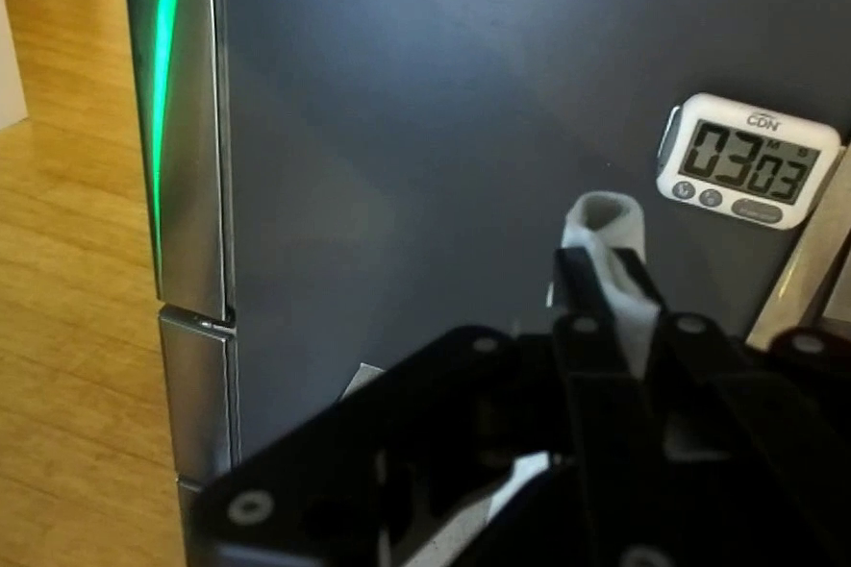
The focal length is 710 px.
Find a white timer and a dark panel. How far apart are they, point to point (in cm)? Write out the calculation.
White timer: at (754, 160), depth ≈ 37.2 cm
Dark panel: at (421, 120), depth ≈ 44.4 cm
Offset across the image ≈ 18.2 cm
Depth offset = 44.4 - 37.2 = 7.2 cm
Total distance = √(offset across the image² + depth offset²) = √(18.2² + 7.2²) = 19.6 cm
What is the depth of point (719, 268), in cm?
43.2
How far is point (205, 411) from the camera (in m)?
0.687
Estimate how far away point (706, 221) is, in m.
0.420
